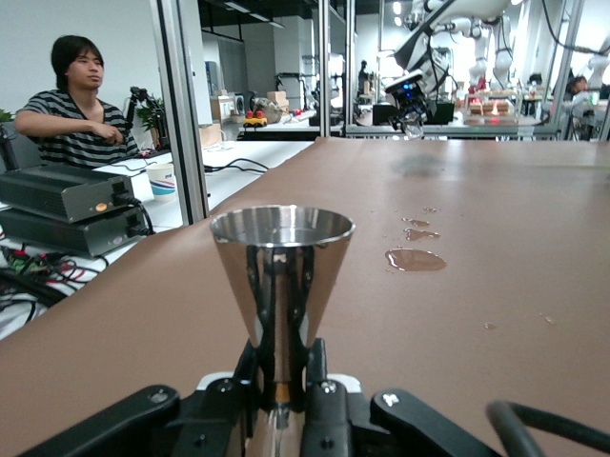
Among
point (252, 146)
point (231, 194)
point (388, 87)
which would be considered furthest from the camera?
point (252, 146)

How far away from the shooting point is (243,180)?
1095 mm

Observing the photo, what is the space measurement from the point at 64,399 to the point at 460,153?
135.1 centimetres

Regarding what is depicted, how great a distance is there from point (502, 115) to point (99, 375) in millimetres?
2589

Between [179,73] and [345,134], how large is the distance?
6.029 feet

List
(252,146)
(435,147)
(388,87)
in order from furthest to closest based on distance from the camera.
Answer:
(252,146), (435,147), (388,87)

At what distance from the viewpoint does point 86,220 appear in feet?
1.99

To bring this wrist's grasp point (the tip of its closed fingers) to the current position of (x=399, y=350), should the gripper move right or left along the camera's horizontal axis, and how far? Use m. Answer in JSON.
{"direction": "right", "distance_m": 0.102}

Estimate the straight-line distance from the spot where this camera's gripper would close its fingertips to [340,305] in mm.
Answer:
289

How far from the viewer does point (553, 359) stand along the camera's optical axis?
13.82 inches

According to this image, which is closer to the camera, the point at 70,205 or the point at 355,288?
the point at 355,288

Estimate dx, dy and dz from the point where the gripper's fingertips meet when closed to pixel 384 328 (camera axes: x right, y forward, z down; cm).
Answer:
(9.4, 23.7, 4.3)

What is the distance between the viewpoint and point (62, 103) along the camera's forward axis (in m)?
1.49

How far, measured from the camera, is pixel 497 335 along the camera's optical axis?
1.268ft

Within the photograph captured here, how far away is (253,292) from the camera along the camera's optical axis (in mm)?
106

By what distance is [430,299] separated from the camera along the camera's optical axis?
1.490ft

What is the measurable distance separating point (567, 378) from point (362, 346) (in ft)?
0.60

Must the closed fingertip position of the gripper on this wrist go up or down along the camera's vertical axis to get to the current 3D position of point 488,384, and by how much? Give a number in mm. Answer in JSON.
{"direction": "down", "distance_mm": 72}

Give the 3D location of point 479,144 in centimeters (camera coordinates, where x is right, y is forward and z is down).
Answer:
(71.6, 152.9, -36.8)

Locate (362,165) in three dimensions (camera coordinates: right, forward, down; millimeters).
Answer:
(177, 1198, -218)

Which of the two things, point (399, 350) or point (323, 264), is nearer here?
point (323, 264)

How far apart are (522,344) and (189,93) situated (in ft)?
1.97

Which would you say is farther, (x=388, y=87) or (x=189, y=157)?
(x=388, y=87)

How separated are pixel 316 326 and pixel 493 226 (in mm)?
649

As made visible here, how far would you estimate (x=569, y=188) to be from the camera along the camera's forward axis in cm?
88.9

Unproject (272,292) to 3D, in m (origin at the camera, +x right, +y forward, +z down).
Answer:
(-0.010, 0.104, 0.017)

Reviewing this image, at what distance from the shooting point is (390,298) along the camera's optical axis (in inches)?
18.06
